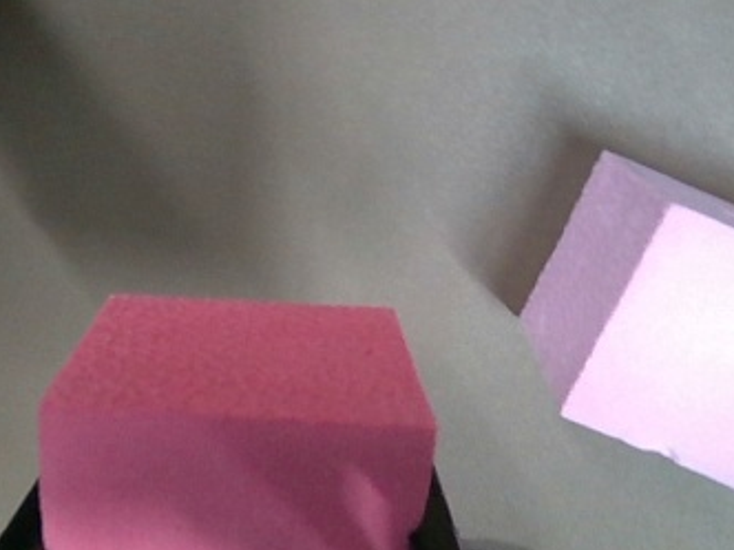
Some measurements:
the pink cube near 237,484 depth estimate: 0.125 m
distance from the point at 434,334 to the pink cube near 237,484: 0.154 m
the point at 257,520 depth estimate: 0.127 m
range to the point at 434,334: 0.274 m
